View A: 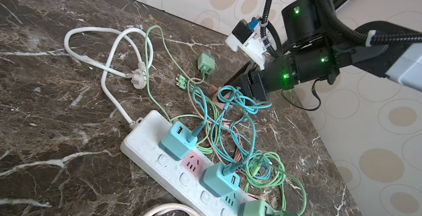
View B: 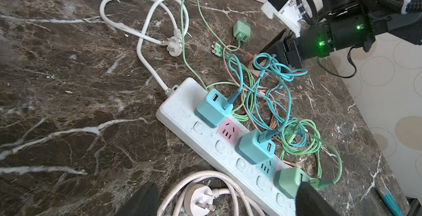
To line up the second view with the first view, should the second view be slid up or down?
Down
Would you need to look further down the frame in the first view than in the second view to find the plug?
Yes
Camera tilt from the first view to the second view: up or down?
Down
